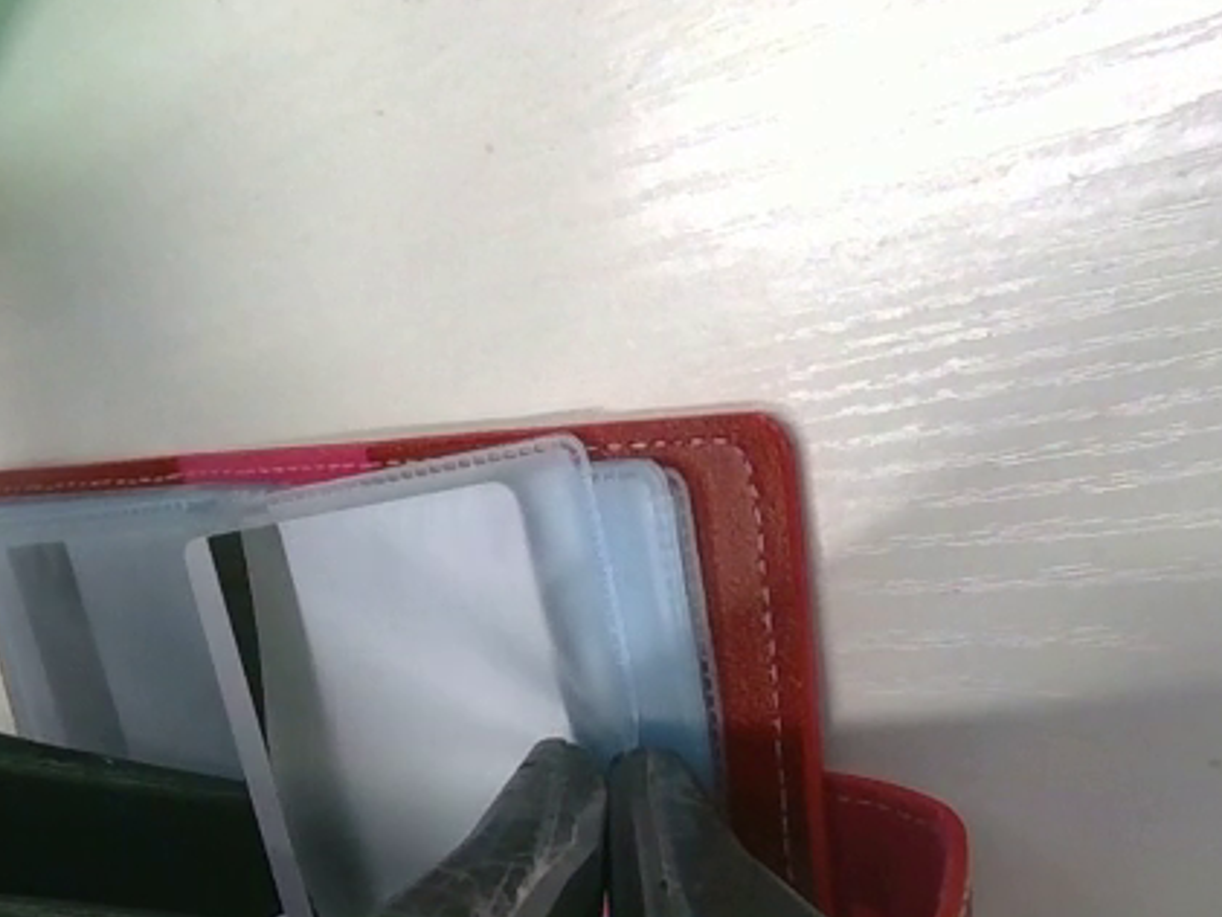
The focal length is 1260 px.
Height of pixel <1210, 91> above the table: 0.0 inches
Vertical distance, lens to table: 4.8 inches
